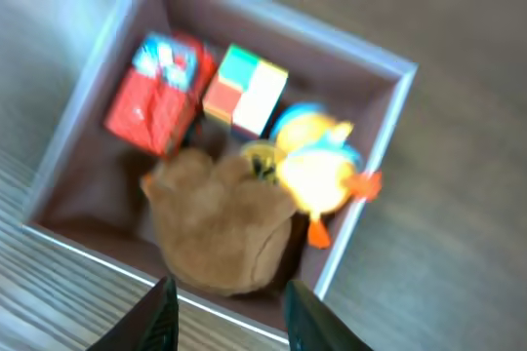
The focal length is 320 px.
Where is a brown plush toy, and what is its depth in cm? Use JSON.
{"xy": [222, 213], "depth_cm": 20.7}
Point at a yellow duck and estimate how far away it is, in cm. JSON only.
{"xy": [317, 170], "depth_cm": 21.1}
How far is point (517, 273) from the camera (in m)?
0.295
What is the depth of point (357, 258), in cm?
29.2
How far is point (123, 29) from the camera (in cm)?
21.8
